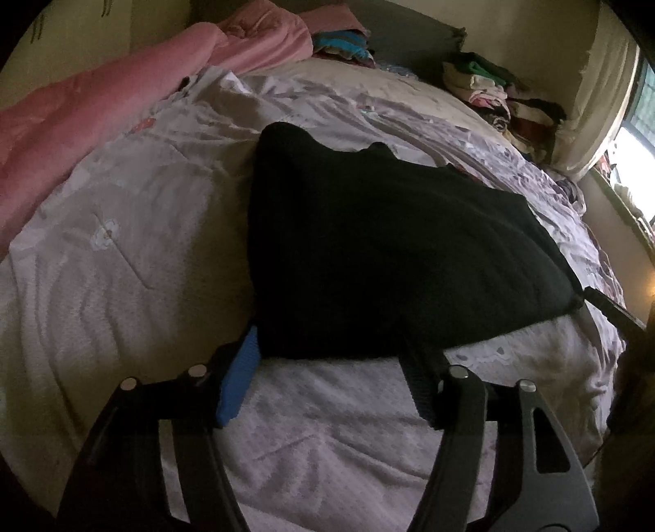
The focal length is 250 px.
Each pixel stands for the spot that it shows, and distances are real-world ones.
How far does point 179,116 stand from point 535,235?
0.608 meters

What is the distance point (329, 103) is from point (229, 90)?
19.0 centimetres

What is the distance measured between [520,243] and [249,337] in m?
0.294

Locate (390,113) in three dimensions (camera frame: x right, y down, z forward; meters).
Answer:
(0.146, -0.339, 0.498)

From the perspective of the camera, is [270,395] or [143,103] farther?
[143,103]

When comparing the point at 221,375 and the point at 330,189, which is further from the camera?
the point at 330,189

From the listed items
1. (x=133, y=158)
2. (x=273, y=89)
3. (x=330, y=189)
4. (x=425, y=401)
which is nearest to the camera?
(x=425, y=401)

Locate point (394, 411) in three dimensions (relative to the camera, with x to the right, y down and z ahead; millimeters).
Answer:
(39, 87, 123)

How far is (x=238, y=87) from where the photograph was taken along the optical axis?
0.394m

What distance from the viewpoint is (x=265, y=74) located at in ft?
2.116

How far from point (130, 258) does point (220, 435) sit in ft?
0.479

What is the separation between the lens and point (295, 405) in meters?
0.117

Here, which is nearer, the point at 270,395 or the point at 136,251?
the point at 270,395

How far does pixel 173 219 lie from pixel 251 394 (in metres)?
0.154

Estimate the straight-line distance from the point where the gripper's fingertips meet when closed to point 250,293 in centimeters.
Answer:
5.8

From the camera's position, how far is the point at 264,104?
327mm

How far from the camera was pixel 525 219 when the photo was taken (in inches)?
11.43

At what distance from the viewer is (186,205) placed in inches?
7.60

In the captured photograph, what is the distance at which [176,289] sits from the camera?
0.146 meters

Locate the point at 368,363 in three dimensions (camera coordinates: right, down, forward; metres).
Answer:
(0.025, 0.062, 0.143)

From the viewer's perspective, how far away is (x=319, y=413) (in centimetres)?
11.6

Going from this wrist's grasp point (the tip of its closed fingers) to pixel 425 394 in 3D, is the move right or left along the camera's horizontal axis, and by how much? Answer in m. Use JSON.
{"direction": "right", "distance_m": 0.034}

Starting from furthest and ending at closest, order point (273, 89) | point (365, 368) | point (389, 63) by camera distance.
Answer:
point (389, 63), point (273, 89), point (365, 368)

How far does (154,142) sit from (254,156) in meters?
0.181

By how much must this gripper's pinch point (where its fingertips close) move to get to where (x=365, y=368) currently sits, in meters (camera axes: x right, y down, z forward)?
(0.023, 0.030, 0.010)

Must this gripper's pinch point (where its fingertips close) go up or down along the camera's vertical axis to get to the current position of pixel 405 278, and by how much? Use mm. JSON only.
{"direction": "up", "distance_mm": 23}

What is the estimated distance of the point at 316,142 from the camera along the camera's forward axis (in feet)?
0.766
